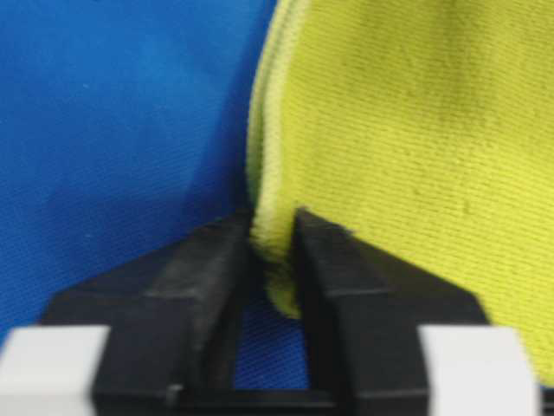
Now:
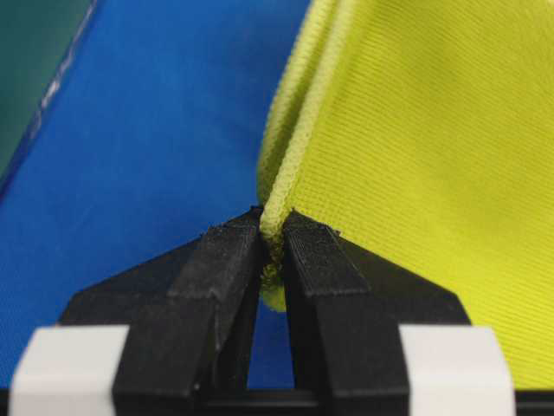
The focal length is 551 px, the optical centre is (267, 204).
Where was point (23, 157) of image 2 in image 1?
out of view
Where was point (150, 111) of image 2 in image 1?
out of view
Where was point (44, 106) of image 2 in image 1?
out of view
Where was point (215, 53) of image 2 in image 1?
out of view
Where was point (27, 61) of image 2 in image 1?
out of view
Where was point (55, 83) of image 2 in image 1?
out of view
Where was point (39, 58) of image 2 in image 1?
out of view
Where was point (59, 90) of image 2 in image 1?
out of view
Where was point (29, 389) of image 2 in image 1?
on the gripper
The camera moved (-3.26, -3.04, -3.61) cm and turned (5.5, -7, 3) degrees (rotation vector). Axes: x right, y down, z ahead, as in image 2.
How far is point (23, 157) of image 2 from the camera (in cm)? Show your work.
In image 1: out of view, so can't triangulate
Depth ≈ 23.0 cm
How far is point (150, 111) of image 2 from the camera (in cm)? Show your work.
In image 1: out of view, so can't triangulate
Depth ≈ 22.5 cm
